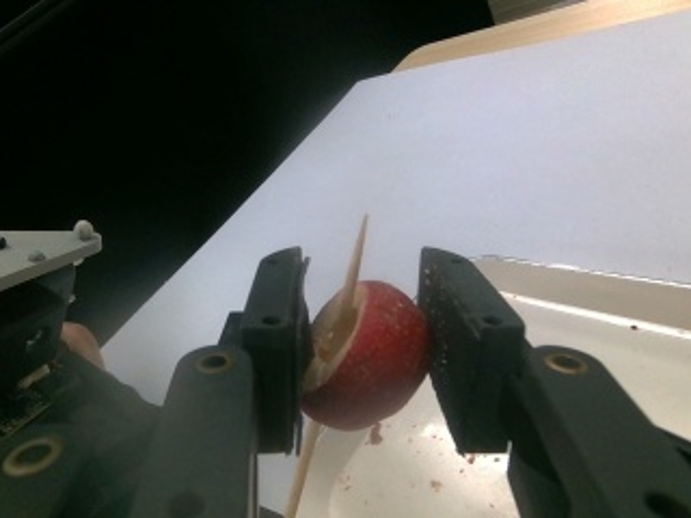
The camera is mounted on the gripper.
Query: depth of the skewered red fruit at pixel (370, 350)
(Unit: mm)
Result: 88 mm.
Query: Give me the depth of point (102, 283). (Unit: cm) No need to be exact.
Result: 98 cm.
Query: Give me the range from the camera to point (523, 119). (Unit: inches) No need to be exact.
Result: 13 in.
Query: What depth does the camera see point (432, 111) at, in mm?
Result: 411 mm.
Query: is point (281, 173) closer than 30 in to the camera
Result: Yep.
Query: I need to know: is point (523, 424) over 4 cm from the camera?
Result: Yep.
